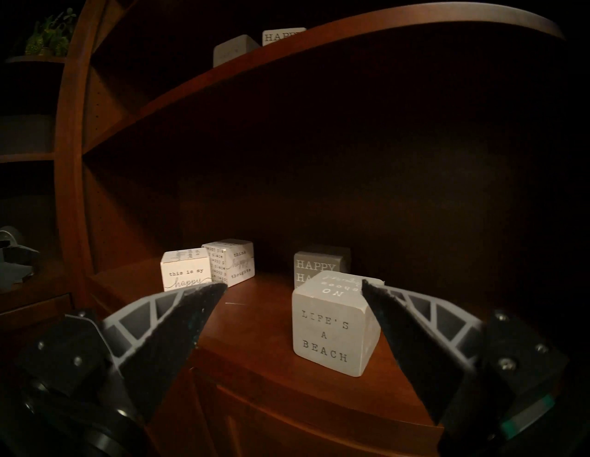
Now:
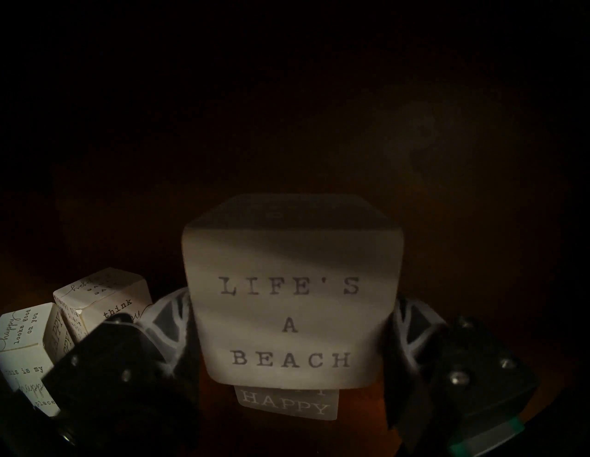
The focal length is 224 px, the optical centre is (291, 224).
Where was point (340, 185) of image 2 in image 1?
[355, 201]
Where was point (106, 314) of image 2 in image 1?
[235, 254]
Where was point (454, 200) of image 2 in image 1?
[417, 211]
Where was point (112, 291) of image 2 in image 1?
[238, 245]
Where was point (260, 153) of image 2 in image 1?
[316, 184]
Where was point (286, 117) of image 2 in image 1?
[329, 166]
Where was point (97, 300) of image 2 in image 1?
[232, 247]
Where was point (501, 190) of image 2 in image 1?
[446, 205]
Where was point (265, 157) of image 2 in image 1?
[318, 186]
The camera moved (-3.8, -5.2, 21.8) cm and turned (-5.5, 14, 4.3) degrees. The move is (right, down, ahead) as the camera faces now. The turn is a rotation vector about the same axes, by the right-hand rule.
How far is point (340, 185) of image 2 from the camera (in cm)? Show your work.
Match in image 1: (355, 201)
Lens distortion: small
Corrected for the turn = (355, 201) rotated by (5.5, -14, -4.3) degrees = (297, 178)
Shift in x = 297 − 340 = -43 px
Pixels from centre = 297 − 291 = 6 px
Depth = (focal length × move right − pixels from centre × move ahead) / shift = (224 × (-3.8) − 6 × 21.8) / (-43) = (-851.2 − 130.8) / (-43) = -982 / (-43) = 22.8 cm
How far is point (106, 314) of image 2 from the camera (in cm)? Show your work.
Match in image 1: (235, 254)
Lens distortion: too large to triangulate
Estimated depth ≈ 17.8 cm
